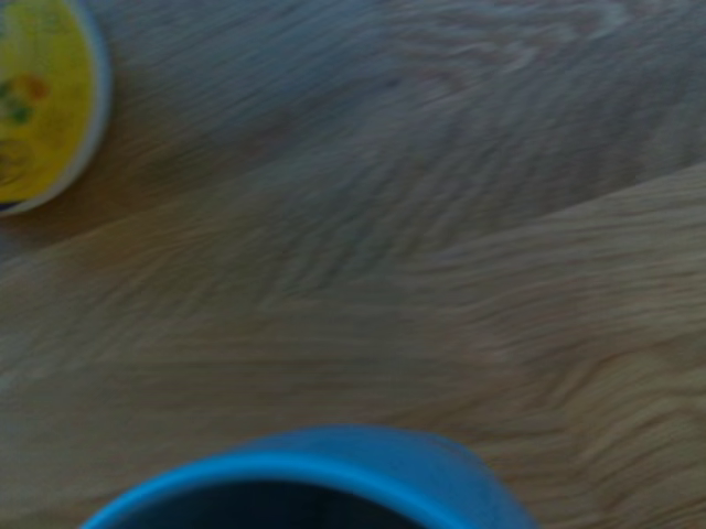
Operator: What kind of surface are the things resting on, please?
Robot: They appear to be resting on a wooden surface with visible grain.
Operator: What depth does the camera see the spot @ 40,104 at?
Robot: around 8.4 in
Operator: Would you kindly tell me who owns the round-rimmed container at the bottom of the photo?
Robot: Sorry, I can't tell from the photo.
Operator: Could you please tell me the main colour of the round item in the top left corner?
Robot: Mostly yellow.
